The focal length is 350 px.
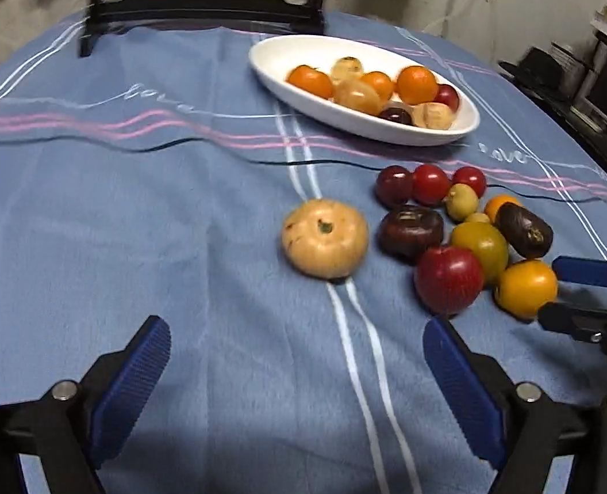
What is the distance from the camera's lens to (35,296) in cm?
14.1

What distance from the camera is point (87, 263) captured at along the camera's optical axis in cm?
16.1

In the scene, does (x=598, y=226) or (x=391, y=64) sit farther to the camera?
(x=391, y=64)

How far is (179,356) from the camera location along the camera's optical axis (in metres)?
0.14

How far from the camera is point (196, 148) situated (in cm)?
23.1

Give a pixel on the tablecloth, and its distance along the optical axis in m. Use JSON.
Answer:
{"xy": [122, 212], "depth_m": 0.188}

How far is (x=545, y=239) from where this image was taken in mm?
180

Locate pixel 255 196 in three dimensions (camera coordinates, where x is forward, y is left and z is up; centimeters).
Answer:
(21.9, 3.0, 3.2)

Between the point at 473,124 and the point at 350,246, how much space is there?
0.22 metres

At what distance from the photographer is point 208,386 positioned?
0.444ft

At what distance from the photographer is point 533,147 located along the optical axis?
1.252 feet

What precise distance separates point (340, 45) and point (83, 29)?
1.154 ft

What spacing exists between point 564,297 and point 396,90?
0.25m

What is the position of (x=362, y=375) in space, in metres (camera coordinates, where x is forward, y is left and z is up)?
(0.155, -0.028, -0.060)

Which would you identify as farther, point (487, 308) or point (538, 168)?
point (538, 168)

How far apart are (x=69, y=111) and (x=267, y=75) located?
18.0 cm

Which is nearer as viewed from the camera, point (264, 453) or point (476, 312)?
point (264, 453)

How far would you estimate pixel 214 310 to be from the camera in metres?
0.16
